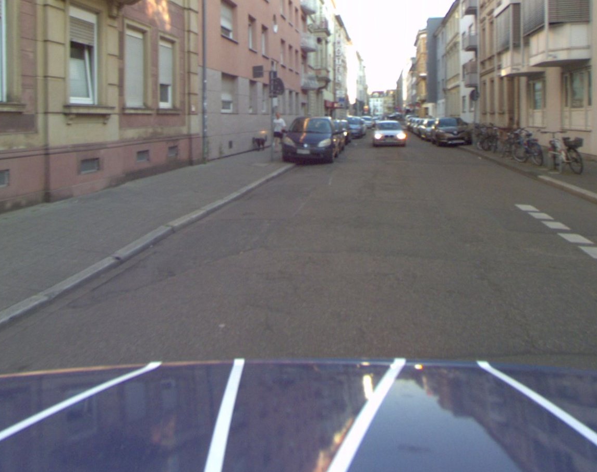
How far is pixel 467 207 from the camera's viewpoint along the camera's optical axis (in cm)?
944

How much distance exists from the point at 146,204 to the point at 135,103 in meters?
3.36

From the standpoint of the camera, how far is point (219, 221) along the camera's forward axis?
315 inches

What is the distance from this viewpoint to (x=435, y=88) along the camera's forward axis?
59452 mm

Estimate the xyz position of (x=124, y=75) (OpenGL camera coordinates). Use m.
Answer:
(-3.88, 3.46, -9.70)

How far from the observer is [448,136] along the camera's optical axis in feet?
84.6

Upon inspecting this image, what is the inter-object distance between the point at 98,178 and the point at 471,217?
22.3 feet

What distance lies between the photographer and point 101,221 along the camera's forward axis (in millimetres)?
7253

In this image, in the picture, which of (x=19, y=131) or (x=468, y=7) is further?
(x=468, y=7)

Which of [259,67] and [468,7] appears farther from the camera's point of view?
[468,7]

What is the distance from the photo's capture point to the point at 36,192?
730 centimetres

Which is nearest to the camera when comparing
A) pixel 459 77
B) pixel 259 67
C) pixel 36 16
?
pixel 36 16

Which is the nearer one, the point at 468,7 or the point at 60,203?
the point at 60,203

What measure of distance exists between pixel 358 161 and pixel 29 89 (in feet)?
42.5

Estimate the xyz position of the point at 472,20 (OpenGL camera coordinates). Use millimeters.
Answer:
(13374, 16578, -35925)

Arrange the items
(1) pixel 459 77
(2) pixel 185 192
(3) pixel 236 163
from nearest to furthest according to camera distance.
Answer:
(2) pixel 185 192
(3) pixel 236 163
(1) pixel 459 77

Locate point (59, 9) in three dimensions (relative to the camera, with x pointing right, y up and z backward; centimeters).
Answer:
(-409, 377, -705)

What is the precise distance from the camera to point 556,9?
15.3 metres

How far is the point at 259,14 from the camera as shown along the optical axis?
19.7m

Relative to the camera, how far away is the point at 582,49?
15.6 meters

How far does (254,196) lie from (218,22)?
25.2ft

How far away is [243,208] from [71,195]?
3136mm

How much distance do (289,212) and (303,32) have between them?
87.9ft
